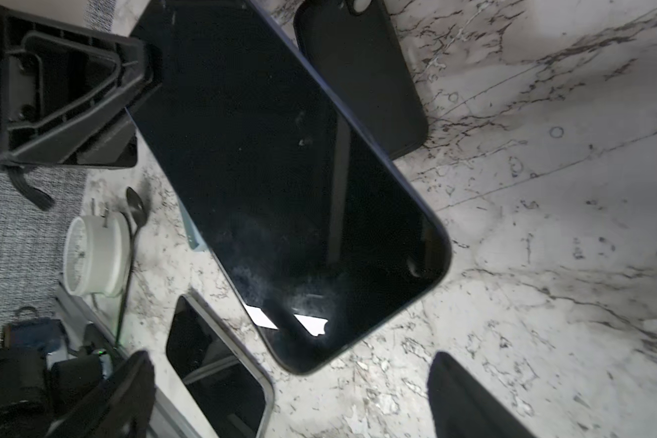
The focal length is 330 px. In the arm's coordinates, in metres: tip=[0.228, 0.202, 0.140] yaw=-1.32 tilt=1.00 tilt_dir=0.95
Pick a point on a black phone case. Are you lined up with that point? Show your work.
Black phone case: at (365, 60)
Spot straight below the gripper: (316, 363)
Error right in the picture ≈ -0.037 m, after correcting for the viewing angle (in raw pixels, the point is right of the landing spot)
Error up in the picture ≈ 0.162 m
Picture right, in the arm's axes = (cos(yaw), sin(yaw)) = (cos(-1.32), sin(-1.32)) = (0.248, -0.969)
Picture up, in the arm's axes = (-sin(yaw), cos(yaw)) = (0.969, 0.248)
Move = error right × picture right + error up × picture up = -0.037 × (0.248, -0.969) + 0.162 × (0.969, 0.248) = (0.148, 0.076) m
New position = tip + move = (0.228, 0.202) + (0.148, 0.076) = (0.376, 0.278) m
Length of the move = √(0.148² + 0.076²) = 0.166 m
Lined up (within 0.02 m)? 0.166 ≥ 0.02, so no
